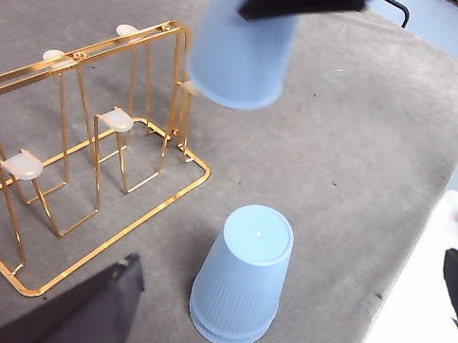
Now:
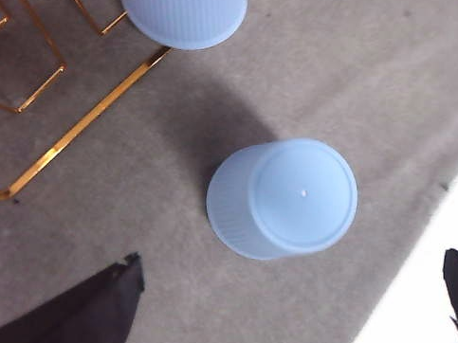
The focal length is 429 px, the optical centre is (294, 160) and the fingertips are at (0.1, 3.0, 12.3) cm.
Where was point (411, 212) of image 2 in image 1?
[354, 315]
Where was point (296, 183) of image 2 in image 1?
[253, 227]
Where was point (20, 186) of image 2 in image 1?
[48, 287]
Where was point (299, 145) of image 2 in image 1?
[254, 209]
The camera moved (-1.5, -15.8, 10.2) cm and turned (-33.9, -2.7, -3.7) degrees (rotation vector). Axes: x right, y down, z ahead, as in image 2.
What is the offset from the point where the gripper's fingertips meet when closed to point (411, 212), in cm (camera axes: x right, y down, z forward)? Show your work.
In image 1: (354, 315)
Lens distortion: small
With the camera's turn undone = (354, 315) rotated by (33.9, 2.7, 3.7) degrees = (371, 57)
Disparity in y = 57 − 212 = -155 px
Pixels from centre = 57 − 160 = -103 px
Depth = (focal length × move down − pixels from centre × move ahead) / disparity = (429 × (-15.8) − (-103) × 10.2) / (-155) = (-6778.2 − (-1050.6)) / (-155) = -5727.6 / (-155) = 37.0 cm
Right of the camera = (x − centre x) × depth / focal length = (411 − 294) × 37.0 / 429 = 10.1 cm
Down from the camera = (y − centre y) × depth / focal length = (212 − 160) × 37.0 / 429 = 4.5 cm
Offset = (right, down, depth) − fingertips = (10.1, 4.5, 37.0) − (0.1, 3.0, 12.3) = (10.0, 1.5, 24.7) cm
Between the fingers? no
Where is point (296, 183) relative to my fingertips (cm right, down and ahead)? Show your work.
In image 1: (253, 227)
Lens distortion: small
With the camera's turn undone = (253, 227) rotated by (33.9, 2.7, 3.7) degrees = (275, -42)
Disparity in y = -42 − 183 = -225 px
Pixels from centre = -42 − 160 = -202 px
Depth = (focal length × move down − pixels from centre × move ahead) / disparity = (429 × (-15.8) − (-202) × 10.2) / (-225) = (-6778.2 − (-2060.4)) / (-225) = -4717.8 / (-225) = 21.0 cm
Right of the camera = (x − centre x) × depth / focal length = (296 − 294) × 21.0 / 429 = 0.1 cm
Down from the camera = (y − centre y) × depth / focal length = (183 − 160) × 21.0 / 429 = 1.1 cm
Offset = (right, down, depth) − fingertips = (0.1, 1.1, 21.0) − (0.1, 3.0, 12.3) = (0.0, -1.9, 8.7) cm
Between the fingers? no
